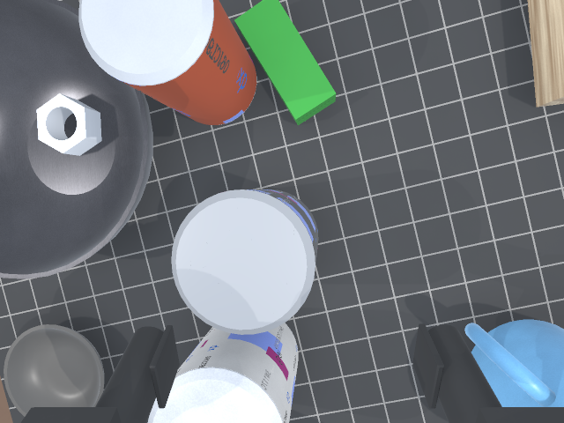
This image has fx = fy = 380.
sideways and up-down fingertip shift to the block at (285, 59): Left by 1 cm and up by 9 cm
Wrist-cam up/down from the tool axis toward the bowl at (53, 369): Down
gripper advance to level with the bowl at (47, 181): 18 cm
